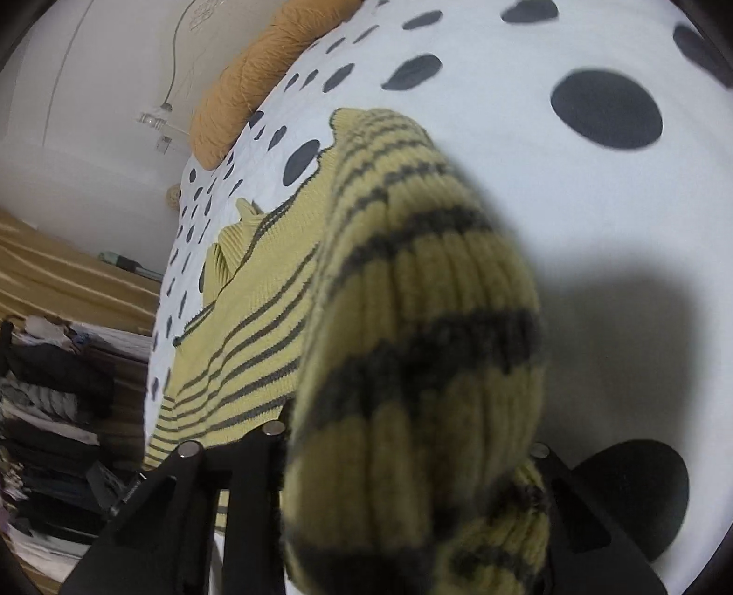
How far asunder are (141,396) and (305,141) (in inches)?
72.57

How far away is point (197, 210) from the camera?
2.662 feet

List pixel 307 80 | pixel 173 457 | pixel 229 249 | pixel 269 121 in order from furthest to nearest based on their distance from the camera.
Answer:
pixel 269 121
pixel 307 80
pixel 229 249
pixel 173 457

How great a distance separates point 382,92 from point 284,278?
0.186 m

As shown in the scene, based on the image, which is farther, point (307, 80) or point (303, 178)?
point (307, 80)

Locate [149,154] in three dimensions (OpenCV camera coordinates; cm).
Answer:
(-139.9, -93.7, 129.0)

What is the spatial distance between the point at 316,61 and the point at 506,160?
59.1 centimetres

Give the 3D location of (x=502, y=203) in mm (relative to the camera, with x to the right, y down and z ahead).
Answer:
(59, -41, 110)

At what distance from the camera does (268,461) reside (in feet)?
0.216

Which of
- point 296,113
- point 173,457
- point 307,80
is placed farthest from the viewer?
point 307,80

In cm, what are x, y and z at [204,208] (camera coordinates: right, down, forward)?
(-47.0, -26.0, 71.4)

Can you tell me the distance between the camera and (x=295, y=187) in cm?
25.7

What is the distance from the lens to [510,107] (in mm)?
116

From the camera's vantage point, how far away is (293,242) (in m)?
0.194

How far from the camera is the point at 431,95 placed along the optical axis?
0.163 m

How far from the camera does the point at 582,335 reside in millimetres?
76

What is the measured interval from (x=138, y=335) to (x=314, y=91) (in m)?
1.502

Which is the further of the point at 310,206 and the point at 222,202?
the point at 222,202

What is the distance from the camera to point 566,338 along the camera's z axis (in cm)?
8.0

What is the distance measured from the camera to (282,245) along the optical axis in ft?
0.671

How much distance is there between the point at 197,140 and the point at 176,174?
0.991m

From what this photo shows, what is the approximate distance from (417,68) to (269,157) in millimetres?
260
